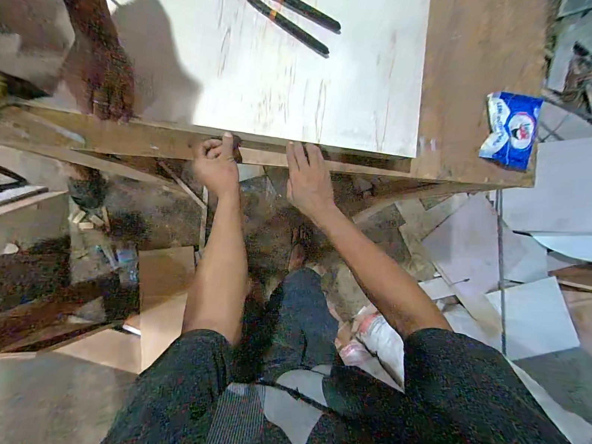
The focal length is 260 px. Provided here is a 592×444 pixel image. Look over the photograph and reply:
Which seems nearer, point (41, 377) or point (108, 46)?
point (108, 46)

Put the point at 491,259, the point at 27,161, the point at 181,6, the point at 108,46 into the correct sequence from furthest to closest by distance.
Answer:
the point at 491,259 → the point at 27,161 → the point at 181,6 → the point at 108,46

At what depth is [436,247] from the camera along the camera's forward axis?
166.3cm

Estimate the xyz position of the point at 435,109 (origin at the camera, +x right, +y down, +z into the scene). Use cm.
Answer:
(32.1, -26.0, 59.0)

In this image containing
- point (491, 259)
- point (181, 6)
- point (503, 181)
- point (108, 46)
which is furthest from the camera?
point (491, 259)

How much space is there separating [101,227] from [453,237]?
1.961 meters

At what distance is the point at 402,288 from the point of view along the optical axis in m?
0.376

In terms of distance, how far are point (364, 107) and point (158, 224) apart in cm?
117.1

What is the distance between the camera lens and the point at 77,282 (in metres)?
1.136

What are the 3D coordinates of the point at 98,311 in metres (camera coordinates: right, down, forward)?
(-0.907, 0.411, 1.180)

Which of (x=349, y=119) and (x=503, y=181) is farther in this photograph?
(x=503, y=181)

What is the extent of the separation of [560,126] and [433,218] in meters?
0.926

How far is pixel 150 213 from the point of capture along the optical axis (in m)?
1.298

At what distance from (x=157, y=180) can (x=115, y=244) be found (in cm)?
40.1

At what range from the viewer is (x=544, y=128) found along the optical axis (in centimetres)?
165.9

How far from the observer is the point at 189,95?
482mm

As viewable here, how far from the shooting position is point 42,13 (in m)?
0.440

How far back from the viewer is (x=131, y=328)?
124.4cm

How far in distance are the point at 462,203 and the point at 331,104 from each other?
1.351 m

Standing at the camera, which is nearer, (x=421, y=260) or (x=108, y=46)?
(x=108, y=46)

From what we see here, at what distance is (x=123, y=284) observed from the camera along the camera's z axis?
123.7cm

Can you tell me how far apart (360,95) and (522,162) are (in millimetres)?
436

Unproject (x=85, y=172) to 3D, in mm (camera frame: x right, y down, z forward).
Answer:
(-951, -225, 1160)
